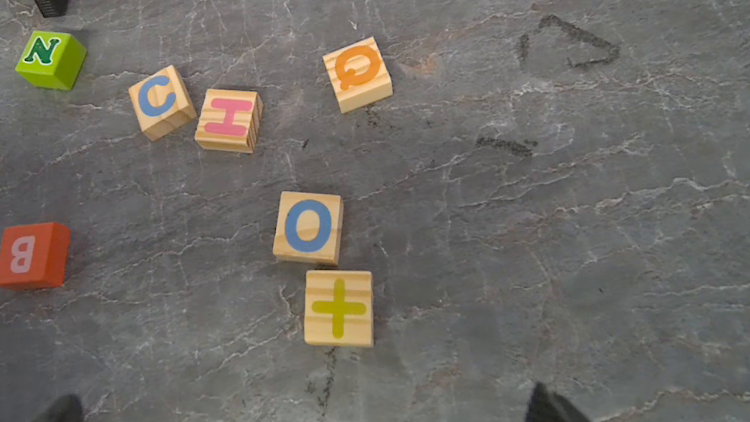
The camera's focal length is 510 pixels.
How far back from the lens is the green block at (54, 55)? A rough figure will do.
12 inches

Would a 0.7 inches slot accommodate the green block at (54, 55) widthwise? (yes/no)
No

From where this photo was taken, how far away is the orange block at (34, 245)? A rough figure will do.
11 inches

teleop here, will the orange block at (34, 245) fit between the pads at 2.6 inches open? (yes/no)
Yes

